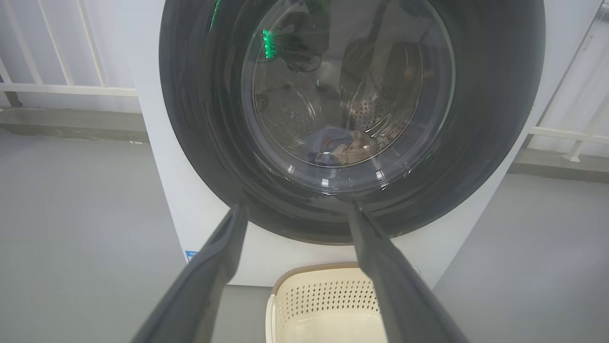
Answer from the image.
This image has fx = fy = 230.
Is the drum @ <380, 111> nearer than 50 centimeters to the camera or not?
Yes.
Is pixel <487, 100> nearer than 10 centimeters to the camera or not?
No.
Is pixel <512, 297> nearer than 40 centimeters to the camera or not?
No.
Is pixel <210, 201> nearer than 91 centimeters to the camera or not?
Yes.
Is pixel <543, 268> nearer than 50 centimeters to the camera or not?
No.
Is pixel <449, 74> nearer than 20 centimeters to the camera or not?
No.
